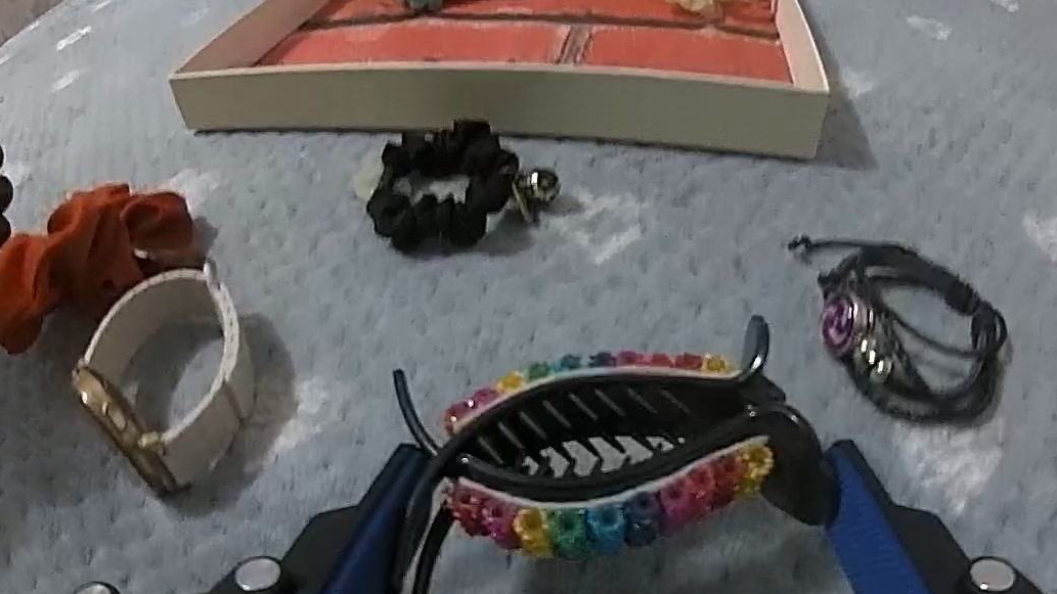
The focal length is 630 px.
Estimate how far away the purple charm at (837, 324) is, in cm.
19.0
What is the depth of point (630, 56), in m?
0.328
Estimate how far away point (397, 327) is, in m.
0.195
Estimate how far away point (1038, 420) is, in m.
0.163
